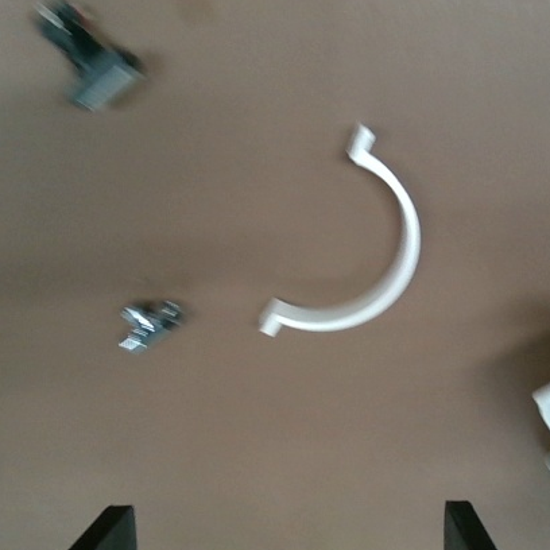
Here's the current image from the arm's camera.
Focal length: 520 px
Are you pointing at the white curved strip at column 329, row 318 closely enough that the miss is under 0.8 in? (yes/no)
no
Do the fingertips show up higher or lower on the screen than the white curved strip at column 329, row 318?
lower
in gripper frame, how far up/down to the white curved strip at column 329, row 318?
0.033 m up
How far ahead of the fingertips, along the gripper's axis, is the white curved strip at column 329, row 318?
0.319 m
